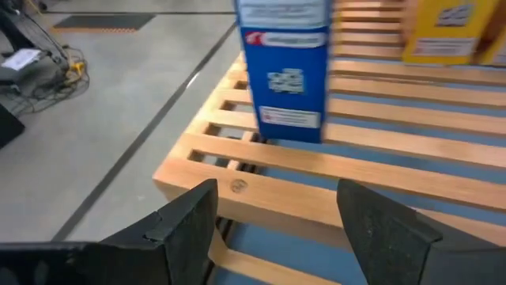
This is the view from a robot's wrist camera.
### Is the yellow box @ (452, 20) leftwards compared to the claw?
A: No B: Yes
A

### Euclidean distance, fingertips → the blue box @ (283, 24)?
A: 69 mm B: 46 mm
A

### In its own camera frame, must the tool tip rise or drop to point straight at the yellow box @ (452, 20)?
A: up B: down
A

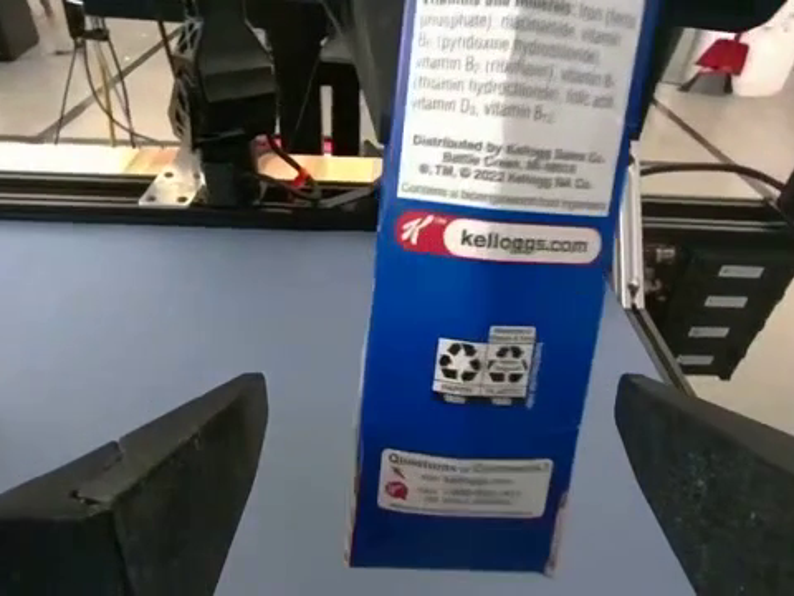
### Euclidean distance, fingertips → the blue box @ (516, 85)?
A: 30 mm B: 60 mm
B

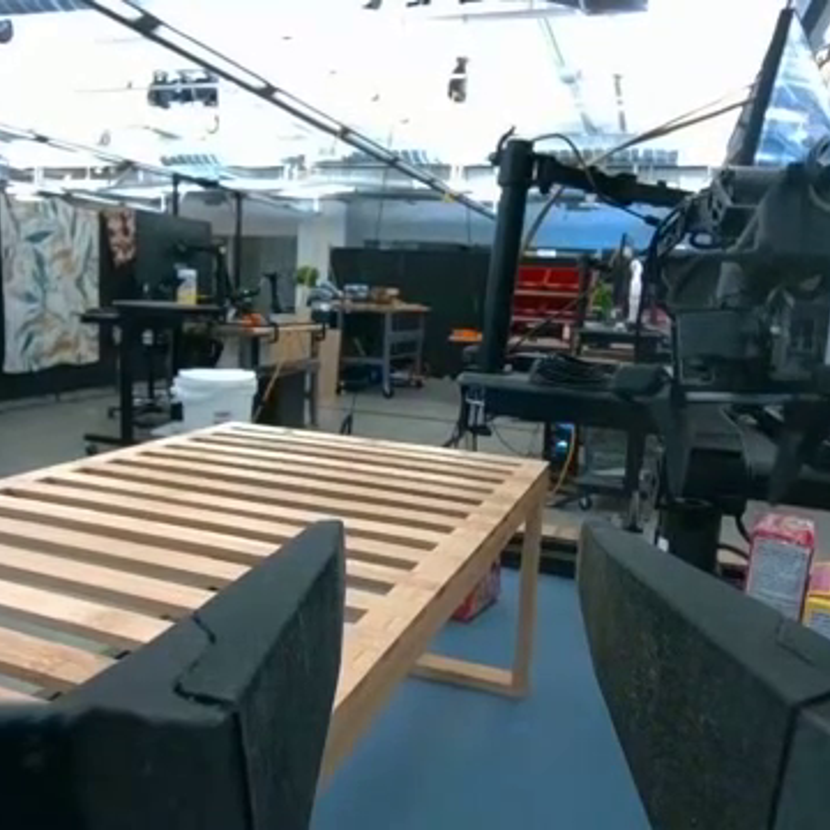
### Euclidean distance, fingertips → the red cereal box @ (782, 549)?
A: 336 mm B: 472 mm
A

